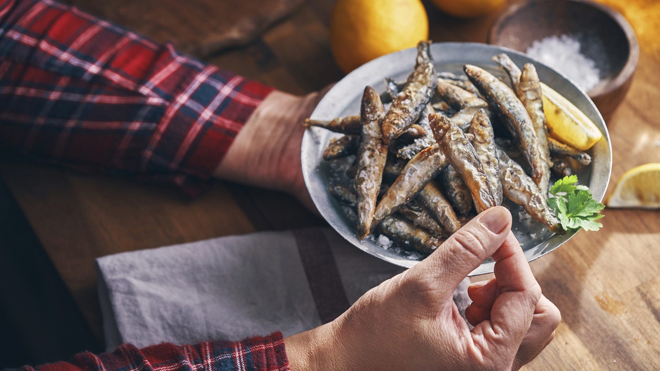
Compute the depth of the gray ceramic plate at (454, 64) in camera coordinates. Measure in cm. Digits only.

37.2

closer to camera: the parsley sprig or the gray linen napkin?

parsley sprig

I'd like to know the width of the gray ceramic plate at (454, 64). Measure in cm. Digits only.

22.0

gripper aperture needed for the lemon wedge at (568, 121)? Measure in cm. Digits only.

2.6

Please compute the straight-line distance between the lemon wedge at (568, 121) and the gray ceramic plate at (454, 64). Measure in cm. Digits only.

9.7

